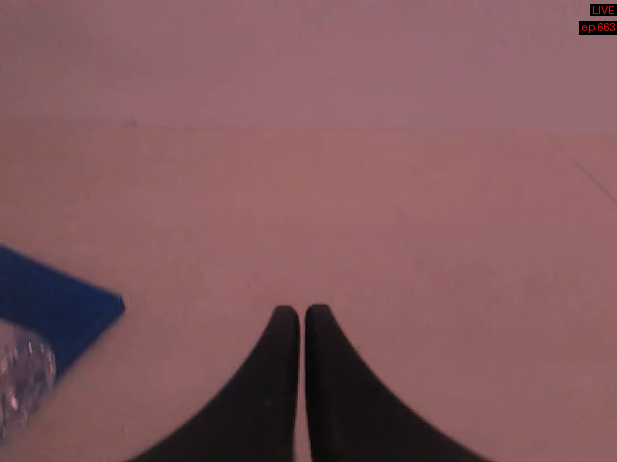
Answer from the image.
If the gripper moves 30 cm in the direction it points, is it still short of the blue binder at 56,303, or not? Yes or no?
No
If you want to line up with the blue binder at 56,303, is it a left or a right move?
Going by the photo, left.
